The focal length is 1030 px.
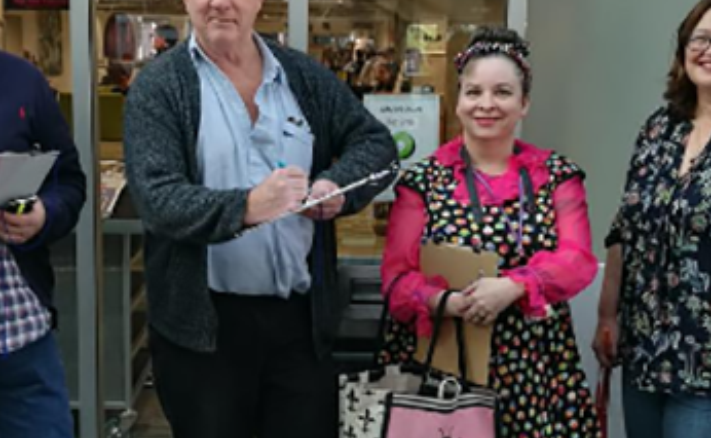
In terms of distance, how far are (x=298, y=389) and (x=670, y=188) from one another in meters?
0.98

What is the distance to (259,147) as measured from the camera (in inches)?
94.5

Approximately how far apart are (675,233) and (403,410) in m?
0.72

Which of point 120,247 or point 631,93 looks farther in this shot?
point 120,247

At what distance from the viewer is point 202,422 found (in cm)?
247

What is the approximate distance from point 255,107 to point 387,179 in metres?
0.35

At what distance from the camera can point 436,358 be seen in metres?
2.51

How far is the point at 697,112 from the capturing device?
239 centimetres

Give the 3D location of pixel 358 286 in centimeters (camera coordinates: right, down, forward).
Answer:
(1, 22, 337)

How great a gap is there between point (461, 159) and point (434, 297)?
366 mm

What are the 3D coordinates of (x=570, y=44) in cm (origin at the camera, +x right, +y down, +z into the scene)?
(64, -52, 312)

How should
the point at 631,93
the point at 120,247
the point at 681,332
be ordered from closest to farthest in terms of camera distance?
the point at 681,332 → the point at 631,93 → the point at 120,247

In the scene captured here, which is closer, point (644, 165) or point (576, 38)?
point (644, 165)

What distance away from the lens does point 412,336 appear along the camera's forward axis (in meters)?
2.61

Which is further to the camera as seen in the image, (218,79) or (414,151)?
(414,151)

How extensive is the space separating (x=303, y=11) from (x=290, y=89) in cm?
80

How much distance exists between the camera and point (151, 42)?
353 centimetres

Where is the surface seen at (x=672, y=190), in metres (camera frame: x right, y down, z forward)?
(0.70, -0.06, 2.29)

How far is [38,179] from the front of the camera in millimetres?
2298

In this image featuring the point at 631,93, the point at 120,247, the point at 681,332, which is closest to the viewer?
the point at 681,332

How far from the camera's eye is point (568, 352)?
101 inches

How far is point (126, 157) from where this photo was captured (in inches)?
92.2

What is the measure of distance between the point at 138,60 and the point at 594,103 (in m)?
1.47
